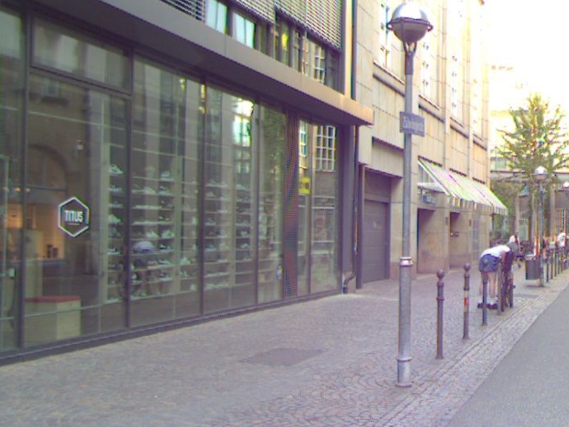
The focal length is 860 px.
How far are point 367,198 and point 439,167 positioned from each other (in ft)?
19.1

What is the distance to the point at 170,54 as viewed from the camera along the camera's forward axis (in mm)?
13230

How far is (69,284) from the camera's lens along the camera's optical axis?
13887 millimetres

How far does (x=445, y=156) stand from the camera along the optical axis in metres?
32.2

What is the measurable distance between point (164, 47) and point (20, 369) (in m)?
5.36

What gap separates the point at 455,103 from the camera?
117 ft

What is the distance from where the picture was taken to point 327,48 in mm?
19660

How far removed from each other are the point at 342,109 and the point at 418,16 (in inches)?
402

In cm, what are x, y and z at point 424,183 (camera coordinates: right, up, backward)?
(519, 107, -3151)

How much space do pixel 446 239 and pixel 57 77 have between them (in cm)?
2765

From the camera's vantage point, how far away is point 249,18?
1553 centimetres

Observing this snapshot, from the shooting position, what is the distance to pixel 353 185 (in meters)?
22.2

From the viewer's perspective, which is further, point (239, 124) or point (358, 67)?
point (358, 67)

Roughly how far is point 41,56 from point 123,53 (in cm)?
105

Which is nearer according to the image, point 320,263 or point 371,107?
point 320,263

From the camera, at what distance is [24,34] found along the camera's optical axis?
10480 mm

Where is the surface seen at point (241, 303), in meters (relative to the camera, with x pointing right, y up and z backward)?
(-0.66, -1.48, -15.16)

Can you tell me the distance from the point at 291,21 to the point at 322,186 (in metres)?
4.39

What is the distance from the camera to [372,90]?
23.2 metres

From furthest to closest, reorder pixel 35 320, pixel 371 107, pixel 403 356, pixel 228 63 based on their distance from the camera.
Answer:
1. pixel 371 107
2. pixel 228 63
3. pixel 35 320
4. pixel 403 356

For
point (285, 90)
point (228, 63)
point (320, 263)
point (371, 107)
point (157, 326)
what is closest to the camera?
point (157, 326)

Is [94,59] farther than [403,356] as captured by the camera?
Yes

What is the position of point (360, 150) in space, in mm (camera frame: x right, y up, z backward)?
(1951, 1548, -21891)
